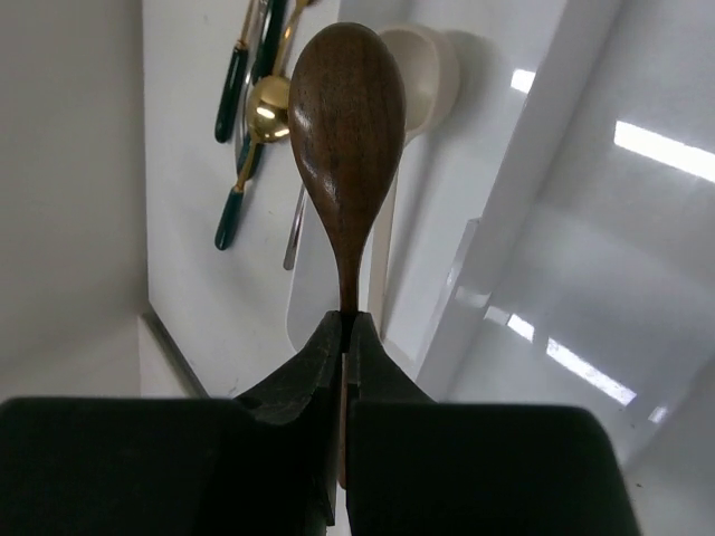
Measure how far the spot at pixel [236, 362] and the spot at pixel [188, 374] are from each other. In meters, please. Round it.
About 0.17 meters

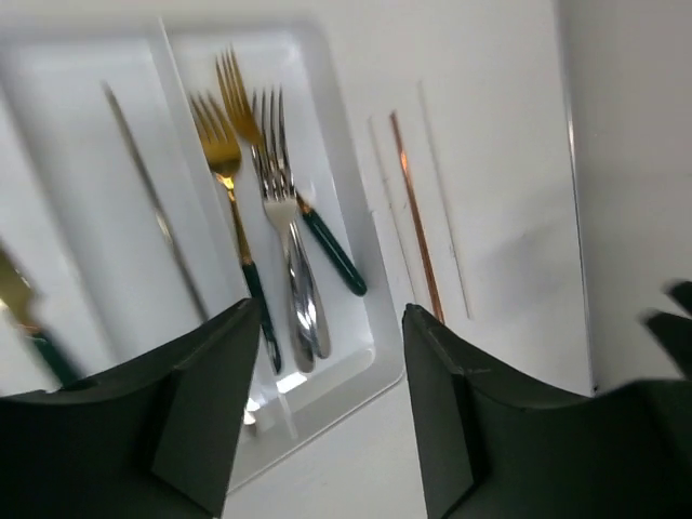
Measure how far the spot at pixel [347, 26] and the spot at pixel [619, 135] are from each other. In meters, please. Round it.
About 0.39 meters

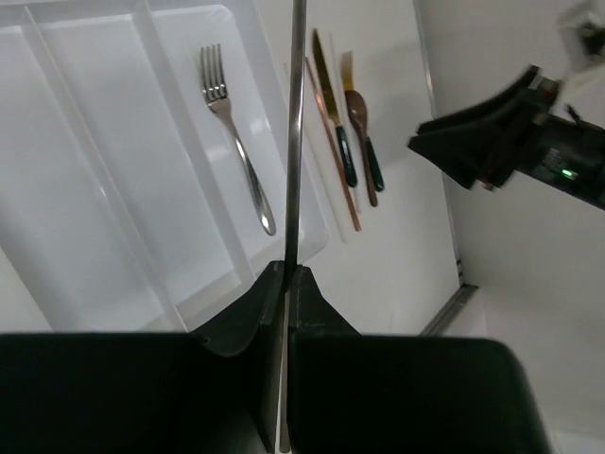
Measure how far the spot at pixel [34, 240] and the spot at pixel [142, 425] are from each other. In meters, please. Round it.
About 0.30 meters

